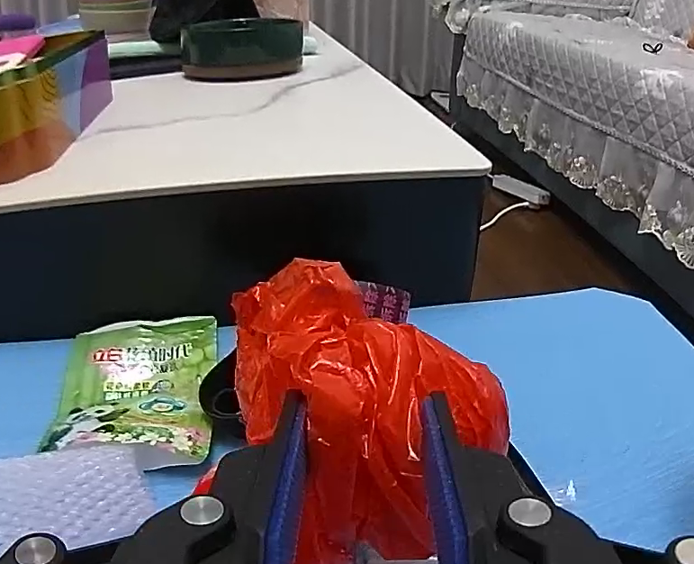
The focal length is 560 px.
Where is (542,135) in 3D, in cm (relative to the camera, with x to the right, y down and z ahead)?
(45.2, -33.9, 120.0)

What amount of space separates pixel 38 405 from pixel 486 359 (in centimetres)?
27.6

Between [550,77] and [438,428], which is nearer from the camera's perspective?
[438,428]

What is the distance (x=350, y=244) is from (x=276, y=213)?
0.052 meters

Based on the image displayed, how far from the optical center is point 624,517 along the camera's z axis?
9.03 inches

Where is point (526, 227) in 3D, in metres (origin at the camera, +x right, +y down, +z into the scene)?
(0.400, -0.121, 1.191)

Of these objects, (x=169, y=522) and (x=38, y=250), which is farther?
(x=38, y=250)

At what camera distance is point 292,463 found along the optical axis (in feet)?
0.320

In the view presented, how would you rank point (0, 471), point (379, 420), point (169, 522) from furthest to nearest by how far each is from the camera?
point (0, 471) > point (379, 420) > point (169, 522)

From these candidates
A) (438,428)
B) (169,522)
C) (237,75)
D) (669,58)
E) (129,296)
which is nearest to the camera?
(169,522)

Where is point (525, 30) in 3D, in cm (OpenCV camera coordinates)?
(44.4, -63.2, 124.1)

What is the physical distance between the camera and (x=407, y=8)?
79.20 inches

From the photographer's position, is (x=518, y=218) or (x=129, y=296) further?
(x=518, y=218)

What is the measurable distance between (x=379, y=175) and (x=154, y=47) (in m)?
0.498

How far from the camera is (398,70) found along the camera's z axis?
2150 mm

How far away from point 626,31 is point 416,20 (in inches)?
36.33

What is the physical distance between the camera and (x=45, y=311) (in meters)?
0.329

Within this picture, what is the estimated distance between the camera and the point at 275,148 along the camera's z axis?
363mm

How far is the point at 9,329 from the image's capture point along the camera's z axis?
33.0cm

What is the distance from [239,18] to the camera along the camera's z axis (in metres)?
0.649

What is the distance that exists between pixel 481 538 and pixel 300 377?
6.7 centimetres

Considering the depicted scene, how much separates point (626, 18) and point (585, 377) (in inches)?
70.29

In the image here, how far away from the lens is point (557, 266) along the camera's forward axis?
1047mm
